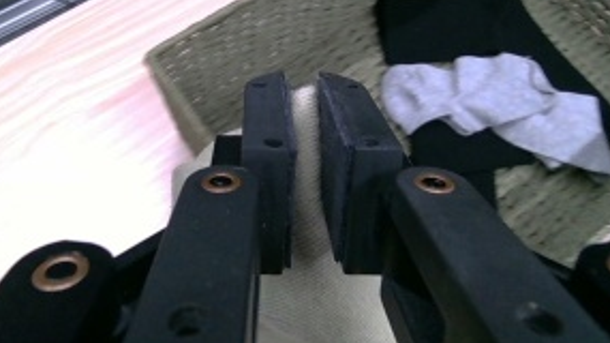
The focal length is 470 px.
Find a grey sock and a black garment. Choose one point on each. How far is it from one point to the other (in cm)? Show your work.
Grey sock: pixel (501, 101), depth ≈ 38.1 cm
Black garment: pixel (480, 22), depth ≈ 43.6 cm
Gap in the image plane ≈ 7.6 cm
Depth gap = 43.6 - 38.1 = 5.5 cm
Distance = sqrt(gap in the image plane^2 + depth gap^2) = sqrt(7.6^2 + 5.5^2) = 9.4 cm
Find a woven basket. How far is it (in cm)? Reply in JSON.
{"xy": [242, 28], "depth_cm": 34.0}
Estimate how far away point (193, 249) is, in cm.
6.1
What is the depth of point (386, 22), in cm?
43.0
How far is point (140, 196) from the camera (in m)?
0.380
